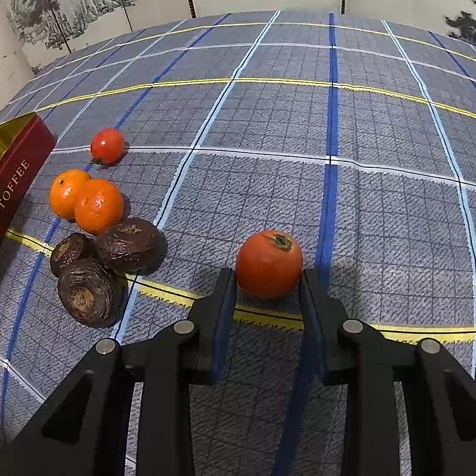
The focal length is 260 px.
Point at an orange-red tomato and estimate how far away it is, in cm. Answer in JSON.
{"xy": [268, 263], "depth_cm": 10.7}
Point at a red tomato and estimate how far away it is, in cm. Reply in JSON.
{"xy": [109, 141], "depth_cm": 18.3}
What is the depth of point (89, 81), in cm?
32.7
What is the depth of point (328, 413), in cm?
9.3
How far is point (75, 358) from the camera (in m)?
0.112
